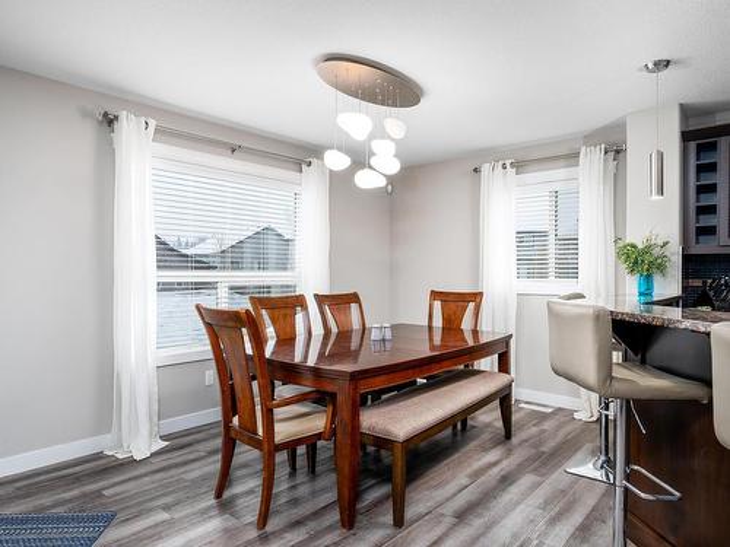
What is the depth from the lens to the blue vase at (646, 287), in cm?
327.3
